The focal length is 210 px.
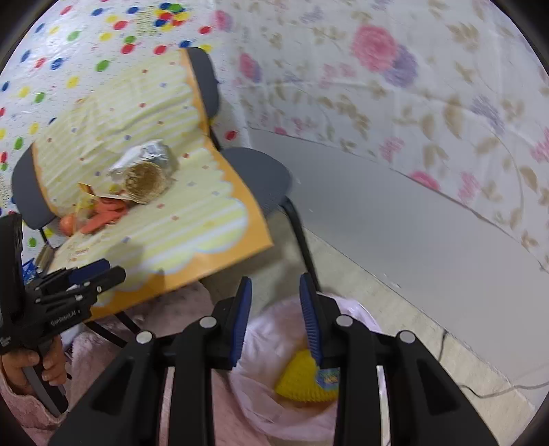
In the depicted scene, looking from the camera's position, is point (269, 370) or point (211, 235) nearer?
point (211, 235)

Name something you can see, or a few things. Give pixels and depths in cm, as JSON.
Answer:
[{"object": "small blue printed label", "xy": [328, 379], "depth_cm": 32.1}]

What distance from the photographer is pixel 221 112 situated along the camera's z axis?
29.76 inches

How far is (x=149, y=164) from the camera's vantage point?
0.365 meters

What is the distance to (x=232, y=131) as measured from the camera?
32.63 inches

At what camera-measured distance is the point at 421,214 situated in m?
0.402

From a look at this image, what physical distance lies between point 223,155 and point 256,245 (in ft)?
0.952

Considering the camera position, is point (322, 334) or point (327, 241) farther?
point (327, 241)

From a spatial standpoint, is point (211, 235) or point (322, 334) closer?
point (322, 334)

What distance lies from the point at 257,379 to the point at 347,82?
65.7cm

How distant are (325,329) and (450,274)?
52.8 cm

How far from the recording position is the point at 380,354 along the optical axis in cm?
6.3

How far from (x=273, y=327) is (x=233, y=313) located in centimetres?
34.2

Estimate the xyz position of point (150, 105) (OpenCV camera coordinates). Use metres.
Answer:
(-0.328, -0.335, 0.419)

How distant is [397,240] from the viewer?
0.506 metres

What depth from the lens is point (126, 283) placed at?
250 mm

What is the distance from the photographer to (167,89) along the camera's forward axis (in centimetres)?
41.8

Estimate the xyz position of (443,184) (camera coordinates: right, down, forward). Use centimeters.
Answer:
(34.0, -9.5, 31.6)
